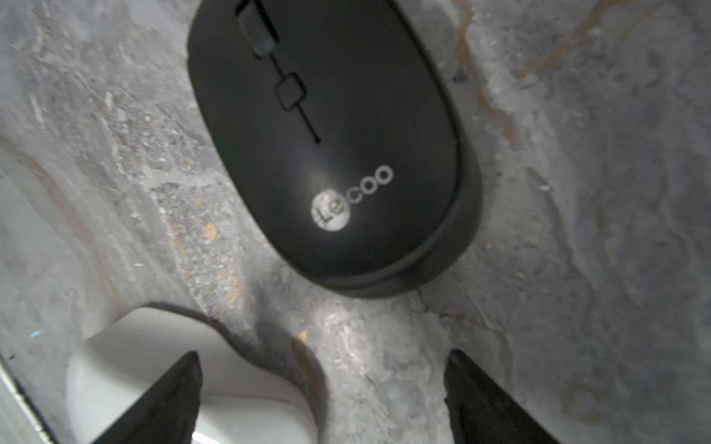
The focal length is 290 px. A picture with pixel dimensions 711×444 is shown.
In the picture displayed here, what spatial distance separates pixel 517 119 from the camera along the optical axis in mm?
84

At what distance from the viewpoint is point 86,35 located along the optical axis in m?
0.091

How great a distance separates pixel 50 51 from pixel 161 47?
49mm

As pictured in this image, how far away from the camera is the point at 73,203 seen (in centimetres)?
10.8

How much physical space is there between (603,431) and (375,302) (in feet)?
0.264

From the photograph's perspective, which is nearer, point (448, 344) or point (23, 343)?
point (448, 344)

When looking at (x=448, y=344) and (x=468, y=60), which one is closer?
(x=468, y=60)

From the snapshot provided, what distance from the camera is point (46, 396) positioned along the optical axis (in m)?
0.138

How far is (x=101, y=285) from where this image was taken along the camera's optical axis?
0.382 ft

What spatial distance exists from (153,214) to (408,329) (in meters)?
0.103

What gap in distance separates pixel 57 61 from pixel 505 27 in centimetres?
15.4

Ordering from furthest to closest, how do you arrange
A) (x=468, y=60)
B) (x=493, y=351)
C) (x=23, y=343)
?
(x=23, y=343)
(x=493, y=351)
(x=468, y=60)

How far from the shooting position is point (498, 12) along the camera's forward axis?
0.078 meters

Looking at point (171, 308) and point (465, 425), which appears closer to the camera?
point (465, 425)

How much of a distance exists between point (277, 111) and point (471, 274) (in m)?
0.074

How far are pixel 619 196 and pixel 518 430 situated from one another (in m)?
0.063

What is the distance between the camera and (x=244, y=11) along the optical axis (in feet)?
0.213

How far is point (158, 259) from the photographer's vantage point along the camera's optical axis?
4.31 inches

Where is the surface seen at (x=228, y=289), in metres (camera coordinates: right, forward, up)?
(-0.049, 0.108, -0.024)

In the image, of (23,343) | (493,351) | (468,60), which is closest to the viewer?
(468,60)

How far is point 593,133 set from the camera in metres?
0.083

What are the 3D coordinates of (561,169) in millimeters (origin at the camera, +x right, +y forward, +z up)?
(57, 86, 14)

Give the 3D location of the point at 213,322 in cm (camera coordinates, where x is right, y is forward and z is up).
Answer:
(-5.7, 11.3, -3.7)
